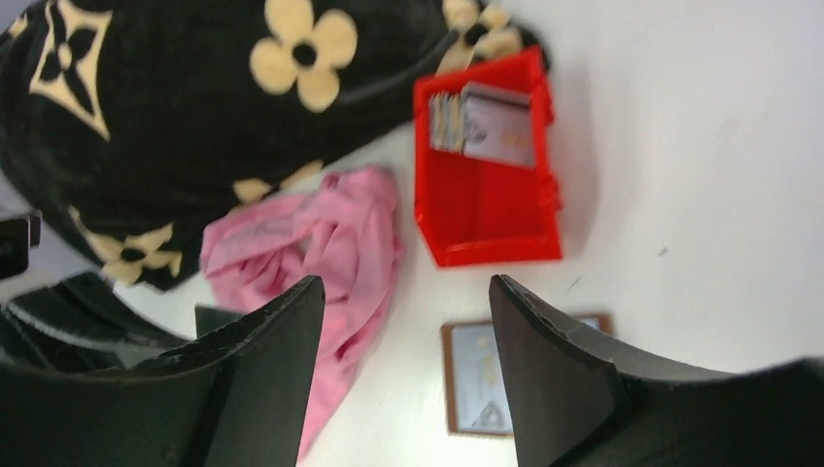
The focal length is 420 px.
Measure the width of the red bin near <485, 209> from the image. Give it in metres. ~0.118 metres.
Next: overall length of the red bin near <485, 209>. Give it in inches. ~7.2 inches.
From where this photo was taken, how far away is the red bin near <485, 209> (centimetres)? ~42.9 centimetres.
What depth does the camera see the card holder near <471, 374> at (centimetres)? ~39.7 centimetres.
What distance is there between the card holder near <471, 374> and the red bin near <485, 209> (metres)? ~0.162 metres.
